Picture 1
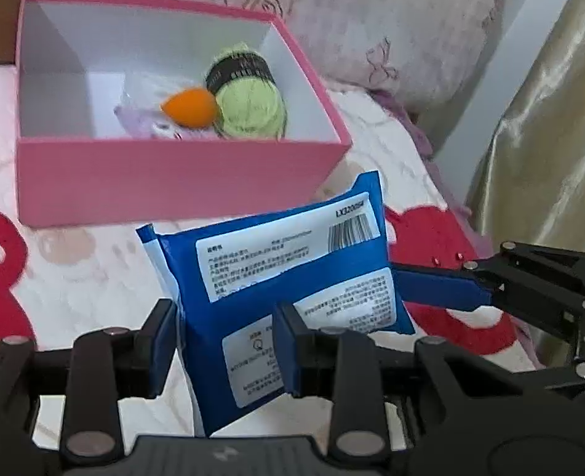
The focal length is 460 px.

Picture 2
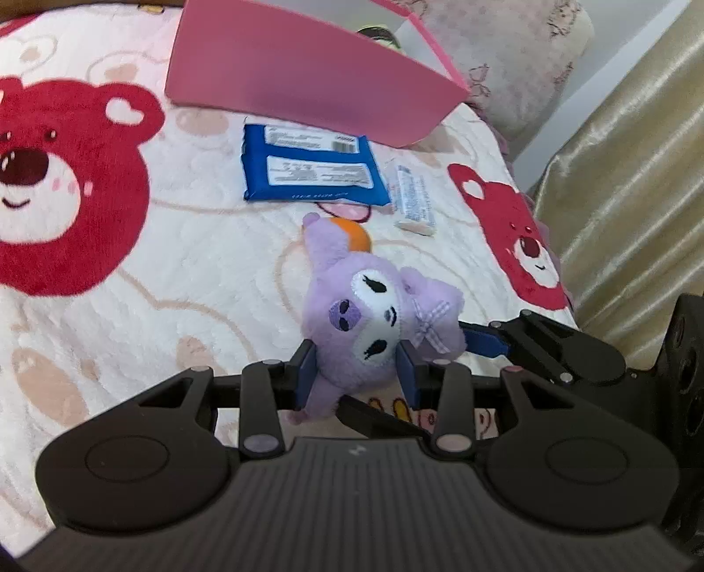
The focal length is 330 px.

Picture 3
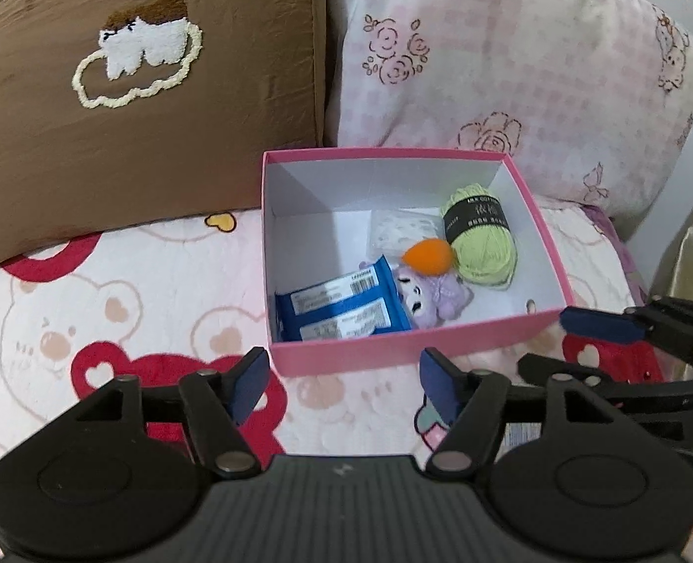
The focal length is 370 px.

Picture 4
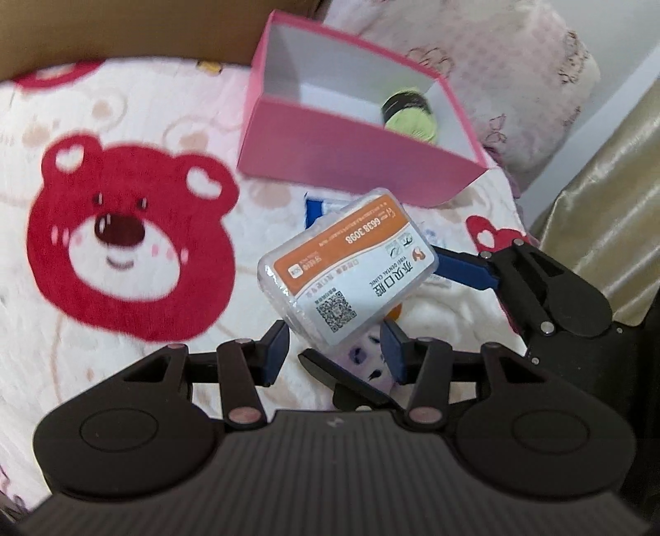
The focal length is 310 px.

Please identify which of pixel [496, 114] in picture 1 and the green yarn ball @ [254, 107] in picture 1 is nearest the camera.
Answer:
Should be the green yarn ball @ [254, 107] in picture 1.
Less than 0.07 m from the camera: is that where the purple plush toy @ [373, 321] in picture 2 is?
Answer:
no
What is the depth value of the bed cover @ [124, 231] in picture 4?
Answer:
About 0.243 m.
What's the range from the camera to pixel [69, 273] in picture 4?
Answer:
Estimated at 0.201 m.
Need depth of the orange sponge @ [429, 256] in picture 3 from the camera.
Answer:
It's roughly 0.381 m from the lens.
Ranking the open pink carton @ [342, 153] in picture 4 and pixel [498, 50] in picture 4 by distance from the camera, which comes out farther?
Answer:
Pixel [498, 50] in picture 4 is the more distant one.
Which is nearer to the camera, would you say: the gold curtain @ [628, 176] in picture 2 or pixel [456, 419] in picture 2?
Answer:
The closer one is pixel [456, 419] in picture 2.
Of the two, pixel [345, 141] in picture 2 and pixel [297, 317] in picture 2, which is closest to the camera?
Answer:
It's pixel [297, 317] in picture 2.
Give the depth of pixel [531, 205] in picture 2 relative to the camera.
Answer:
Somewhere near 0.514 m.
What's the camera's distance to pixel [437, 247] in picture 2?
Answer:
About 0.325 m.
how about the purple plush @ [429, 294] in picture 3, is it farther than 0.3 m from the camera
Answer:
yes
